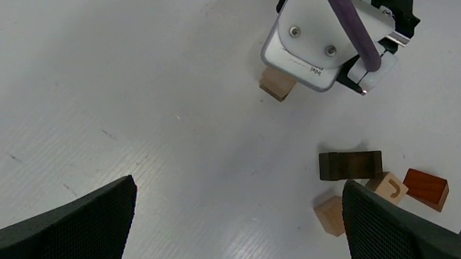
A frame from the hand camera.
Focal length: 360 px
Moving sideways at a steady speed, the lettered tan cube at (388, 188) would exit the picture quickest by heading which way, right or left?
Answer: Right.
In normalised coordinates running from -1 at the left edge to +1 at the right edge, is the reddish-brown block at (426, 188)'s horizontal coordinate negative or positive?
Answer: Positive.
